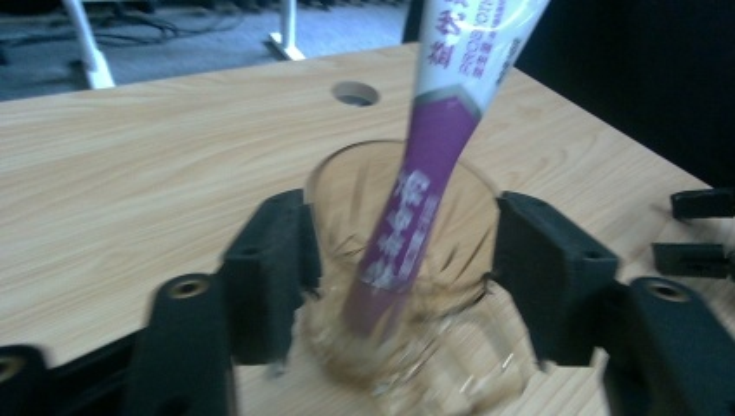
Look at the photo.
<question>Could you estimate how far the spot at pixel (x=231, y=37) is from the camera?
(A) 89 centimeters
(B) 46 centimeters
(C) 337 centimeters
(D) 173 centimeters</question>
<answer>(D) 173 centimeters</answer>
<question>Depth estimate for the spot at pixel (x=151, y=264), please.
(A) 36 centimeters
(B) 102 centimeters
(C) 61 centimeters
(D) 22 centimeters</question>
<answer>(D) 22 centimeters</answer>
<question>From where the camera sits, does the spot at pixel (x=375, y=51) lie nearer than the spot at pixel (x=165, y=21)?
(A) Yes
(B) No</question>
<answer>(A) Yes</answer>
